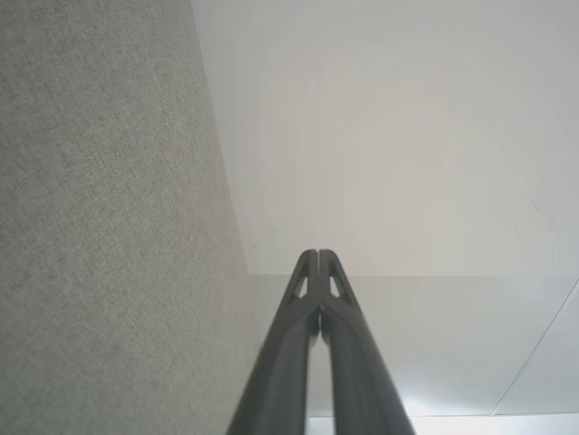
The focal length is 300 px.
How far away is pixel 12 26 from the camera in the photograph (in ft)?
0.423

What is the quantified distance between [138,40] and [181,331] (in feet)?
0.768

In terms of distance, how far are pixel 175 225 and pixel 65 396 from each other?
0.447 ft

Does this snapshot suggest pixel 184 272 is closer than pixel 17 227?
No

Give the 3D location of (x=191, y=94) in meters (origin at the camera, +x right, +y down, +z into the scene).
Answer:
(-0.098, -0.123, 0.304)

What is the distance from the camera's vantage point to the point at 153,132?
234 millimetres

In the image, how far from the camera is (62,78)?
155 millimetres

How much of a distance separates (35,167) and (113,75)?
0.261ft

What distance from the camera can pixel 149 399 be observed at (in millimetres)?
232

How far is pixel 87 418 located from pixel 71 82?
0.186 meters

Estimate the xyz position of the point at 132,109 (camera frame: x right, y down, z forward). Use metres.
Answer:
(-0.106, -0.074, 0.209)

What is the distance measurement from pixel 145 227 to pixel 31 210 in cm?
8.4

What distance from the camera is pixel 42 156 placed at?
0.479ft

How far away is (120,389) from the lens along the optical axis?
20.3 centimetres

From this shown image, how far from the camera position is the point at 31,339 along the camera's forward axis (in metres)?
0.145

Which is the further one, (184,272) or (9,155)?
(184,272)

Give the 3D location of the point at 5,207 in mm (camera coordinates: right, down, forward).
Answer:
(-118, -4, 131)

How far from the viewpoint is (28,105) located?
138 mm

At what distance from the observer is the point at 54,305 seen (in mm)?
155

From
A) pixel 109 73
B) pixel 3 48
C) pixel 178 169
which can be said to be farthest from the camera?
pixel 178 169

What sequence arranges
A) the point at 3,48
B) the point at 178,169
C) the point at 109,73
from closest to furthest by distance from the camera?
1. the point at 3,48
2. the point at 109,73
3. the point at 178,169

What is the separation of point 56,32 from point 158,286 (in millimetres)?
170

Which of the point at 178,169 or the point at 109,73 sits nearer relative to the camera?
the point at 109,73
